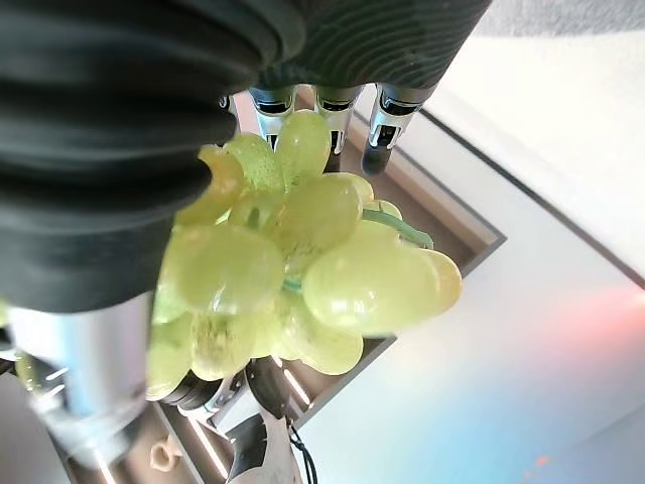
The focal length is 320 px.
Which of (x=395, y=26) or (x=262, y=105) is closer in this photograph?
(x=395, y=26)

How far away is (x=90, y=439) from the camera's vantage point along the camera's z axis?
7.5 centimetres

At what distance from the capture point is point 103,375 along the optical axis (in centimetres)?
6.5

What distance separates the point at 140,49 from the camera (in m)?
0.040

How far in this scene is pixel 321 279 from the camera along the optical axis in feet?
0.321

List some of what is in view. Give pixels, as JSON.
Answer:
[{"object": "grapes", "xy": [301, 272]}]

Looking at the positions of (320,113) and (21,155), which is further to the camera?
(320,113)

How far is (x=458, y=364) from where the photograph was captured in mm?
1163

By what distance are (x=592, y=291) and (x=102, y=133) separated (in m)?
1.569

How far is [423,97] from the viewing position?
11.9 cm

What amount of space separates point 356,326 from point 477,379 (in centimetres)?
127.0

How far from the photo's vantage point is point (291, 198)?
0.102m

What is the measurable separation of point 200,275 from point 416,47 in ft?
0.269

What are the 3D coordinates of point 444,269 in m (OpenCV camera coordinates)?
(0.046, 0.004, 0.107)

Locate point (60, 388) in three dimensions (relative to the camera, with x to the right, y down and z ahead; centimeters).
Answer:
(-4.7, 2.5, 6.2)

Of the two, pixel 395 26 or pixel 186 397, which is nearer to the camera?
pixel 395 26

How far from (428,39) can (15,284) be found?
9.7 centimetres

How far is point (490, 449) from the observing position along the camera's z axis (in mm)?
1089
